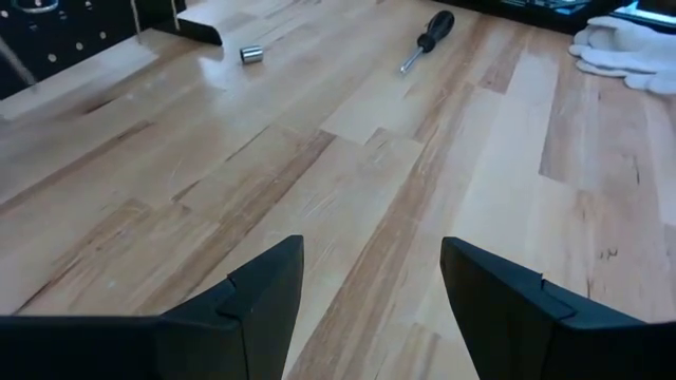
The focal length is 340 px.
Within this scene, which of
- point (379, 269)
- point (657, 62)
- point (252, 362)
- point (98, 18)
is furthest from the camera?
point (657, 62)

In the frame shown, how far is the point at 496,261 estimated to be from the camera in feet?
0.276

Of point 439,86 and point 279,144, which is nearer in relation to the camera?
point 279,144

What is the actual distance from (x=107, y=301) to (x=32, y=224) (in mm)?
85

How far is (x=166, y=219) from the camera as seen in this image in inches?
8.83

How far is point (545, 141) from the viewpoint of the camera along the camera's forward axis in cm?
30.8

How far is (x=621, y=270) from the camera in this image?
21.9 centimetres

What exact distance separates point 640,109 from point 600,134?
8.5 centimetres

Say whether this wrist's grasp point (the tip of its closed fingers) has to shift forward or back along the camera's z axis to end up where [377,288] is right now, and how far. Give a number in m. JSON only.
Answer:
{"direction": "forward", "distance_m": 0.091}

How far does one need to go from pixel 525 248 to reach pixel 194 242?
0.215 meters

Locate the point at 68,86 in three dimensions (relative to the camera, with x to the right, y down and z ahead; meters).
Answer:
(-0.259, -0.102, 0.321)

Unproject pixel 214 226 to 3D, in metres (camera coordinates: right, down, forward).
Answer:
(-0.082, 0.022, 0.223)

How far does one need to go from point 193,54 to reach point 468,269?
389 millimetres

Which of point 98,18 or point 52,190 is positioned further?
point 98,18

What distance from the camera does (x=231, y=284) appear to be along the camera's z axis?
7.2cm

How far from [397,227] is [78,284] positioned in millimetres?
192

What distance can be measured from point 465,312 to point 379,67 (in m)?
0.341

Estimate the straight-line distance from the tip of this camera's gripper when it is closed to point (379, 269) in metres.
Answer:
0.104

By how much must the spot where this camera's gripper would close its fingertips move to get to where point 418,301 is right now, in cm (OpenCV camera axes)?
(3.4, 4.3, 8.7)

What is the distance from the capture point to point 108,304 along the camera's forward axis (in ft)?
0.603

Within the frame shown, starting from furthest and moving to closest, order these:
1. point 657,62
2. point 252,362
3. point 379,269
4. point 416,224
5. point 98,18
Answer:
point 657,62 > point 98,18 > point 416,224 > point 379,269 > point 252,362

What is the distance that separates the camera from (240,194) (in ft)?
0.796

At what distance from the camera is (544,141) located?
1.009 feet

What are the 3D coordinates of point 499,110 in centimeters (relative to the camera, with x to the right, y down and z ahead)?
(15.6, -8.2, 33.7)

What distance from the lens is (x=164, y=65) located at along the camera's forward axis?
1.167ft

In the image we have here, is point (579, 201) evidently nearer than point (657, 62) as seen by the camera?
Yes

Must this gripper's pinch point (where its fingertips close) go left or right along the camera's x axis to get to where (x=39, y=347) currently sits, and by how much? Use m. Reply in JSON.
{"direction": "left", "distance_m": 0.041}
